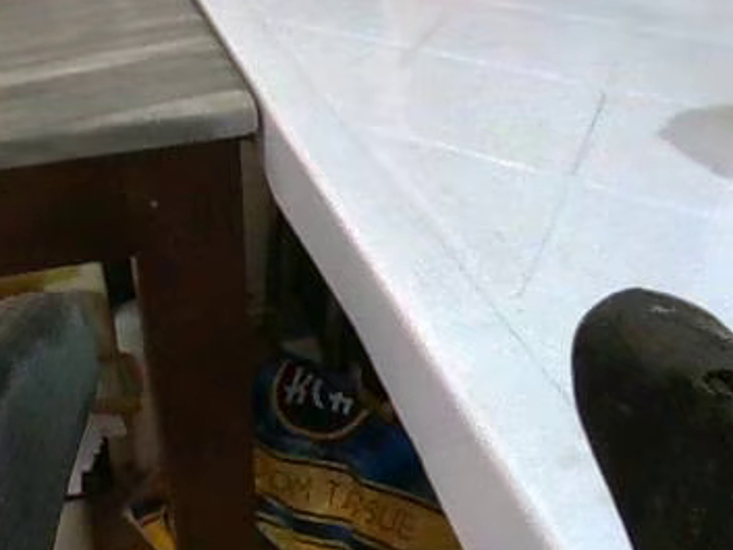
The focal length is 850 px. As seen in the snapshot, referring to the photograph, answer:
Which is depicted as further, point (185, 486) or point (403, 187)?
point (185, 486)

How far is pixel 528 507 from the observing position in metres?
0.203

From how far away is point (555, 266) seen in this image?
11.44 inches

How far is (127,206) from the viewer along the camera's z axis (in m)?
0.420

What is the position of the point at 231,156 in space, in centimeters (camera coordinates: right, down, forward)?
(-6.8, -5.9, 42.1)

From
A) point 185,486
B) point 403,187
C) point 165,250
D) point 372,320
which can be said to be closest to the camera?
point 372,320

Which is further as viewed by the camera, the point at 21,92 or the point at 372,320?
the point at 21,92

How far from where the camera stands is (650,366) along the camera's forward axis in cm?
8.7

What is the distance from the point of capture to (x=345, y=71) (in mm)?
439

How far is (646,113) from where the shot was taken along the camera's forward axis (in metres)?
0.400

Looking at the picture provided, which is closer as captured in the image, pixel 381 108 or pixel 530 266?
pixel 530 266

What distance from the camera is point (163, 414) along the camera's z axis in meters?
0.528

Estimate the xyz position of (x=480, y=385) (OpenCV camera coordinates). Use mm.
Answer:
(31, 31, 238)

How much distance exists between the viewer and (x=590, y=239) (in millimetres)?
306

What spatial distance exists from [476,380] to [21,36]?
0.373 m

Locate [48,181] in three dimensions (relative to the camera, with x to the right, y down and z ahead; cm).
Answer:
(-15.3, -4.5, 39.4)

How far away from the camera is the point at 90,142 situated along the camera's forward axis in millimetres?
382

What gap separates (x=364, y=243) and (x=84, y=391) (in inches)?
8.15

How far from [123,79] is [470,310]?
24.6 centimetres

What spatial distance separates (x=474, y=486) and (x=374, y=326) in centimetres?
7.8

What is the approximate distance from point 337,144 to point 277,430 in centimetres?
60.4

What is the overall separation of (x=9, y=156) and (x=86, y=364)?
12.27 inches

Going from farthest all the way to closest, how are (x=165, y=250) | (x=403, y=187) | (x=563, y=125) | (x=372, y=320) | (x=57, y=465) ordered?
(x=165, y=250), (x=563, y=125), (x=403, y=187), (x=372, y=320), (x=57, y=465)
